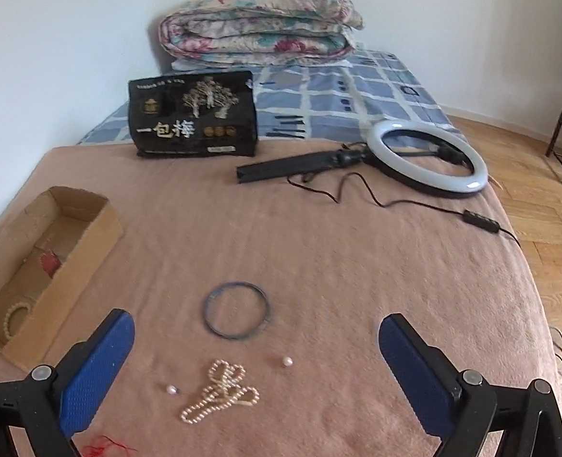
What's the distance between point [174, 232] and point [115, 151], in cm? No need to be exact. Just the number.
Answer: 31
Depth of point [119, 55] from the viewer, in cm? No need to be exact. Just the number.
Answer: 74
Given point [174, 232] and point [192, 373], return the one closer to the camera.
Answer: point [192, 373]
